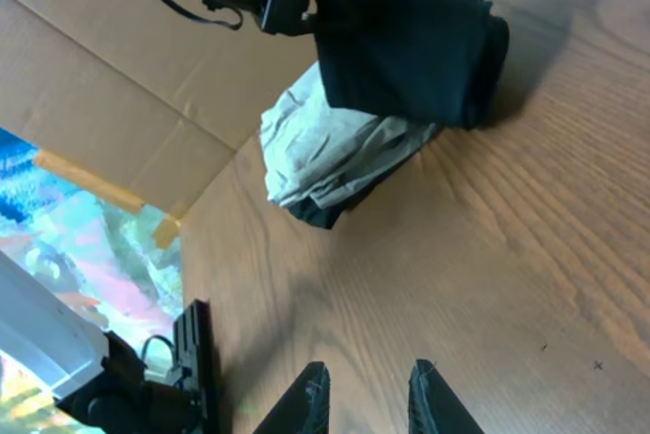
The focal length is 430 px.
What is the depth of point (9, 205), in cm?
85.2
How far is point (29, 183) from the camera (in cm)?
84.4
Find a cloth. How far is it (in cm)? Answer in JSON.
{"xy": [330, 147], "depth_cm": 51.6}
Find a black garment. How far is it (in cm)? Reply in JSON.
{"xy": [410, 52], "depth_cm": 42.0}
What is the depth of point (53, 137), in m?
0.811
